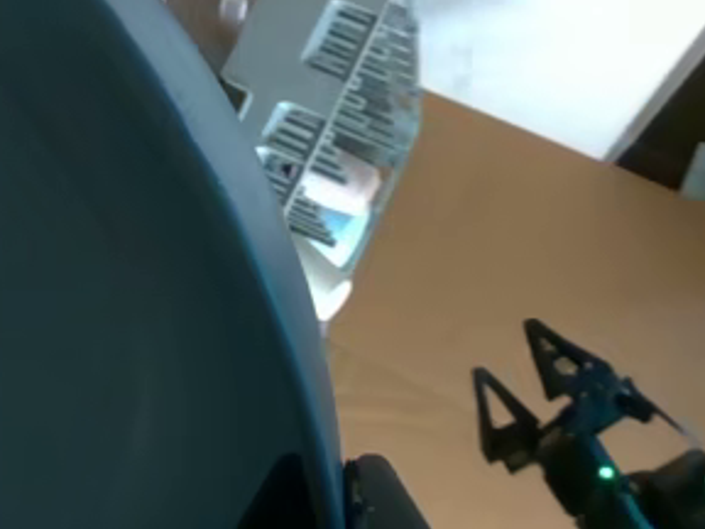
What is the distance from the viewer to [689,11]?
78.4cm

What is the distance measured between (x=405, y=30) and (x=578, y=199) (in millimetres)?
488

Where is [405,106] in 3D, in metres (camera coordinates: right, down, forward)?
(0.065, -0.200, 0.996)

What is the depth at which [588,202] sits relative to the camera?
1.18 m

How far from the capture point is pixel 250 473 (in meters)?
0.11

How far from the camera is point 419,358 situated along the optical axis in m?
1.16

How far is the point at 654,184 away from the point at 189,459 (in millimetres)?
1173

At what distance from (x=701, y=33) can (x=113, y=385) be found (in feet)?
2.75

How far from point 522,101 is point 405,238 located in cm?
25.9

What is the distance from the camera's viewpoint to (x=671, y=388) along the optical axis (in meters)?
1.15

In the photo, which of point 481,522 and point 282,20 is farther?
point 481,522

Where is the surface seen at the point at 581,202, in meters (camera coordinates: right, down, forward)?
(0.336, -0.093, 1.182)

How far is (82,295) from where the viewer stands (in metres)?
0.11

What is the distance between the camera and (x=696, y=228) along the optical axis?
3.852 feet

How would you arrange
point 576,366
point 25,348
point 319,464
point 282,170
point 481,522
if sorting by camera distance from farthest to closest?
point 481,522, point 576,366, point 282,170, point 25,348, point 319,464

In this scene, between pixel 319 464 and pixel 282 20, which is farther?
pixel 282 20

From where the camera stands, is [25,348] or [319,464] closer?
[319,464]

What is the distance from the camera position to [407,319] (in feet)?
3.84

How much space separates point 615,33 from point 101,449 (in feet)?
2.84

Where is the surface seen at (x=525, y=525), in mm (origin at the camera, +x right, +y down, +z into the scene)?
(237, 358, 1131)

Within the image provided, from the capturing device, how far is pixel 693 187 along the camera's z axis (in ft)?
3.86

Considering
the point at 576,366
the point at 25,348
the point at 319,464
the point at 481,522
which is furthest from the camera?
the point at 481,522

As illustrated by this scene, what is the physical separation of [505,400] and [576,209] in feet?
1.58
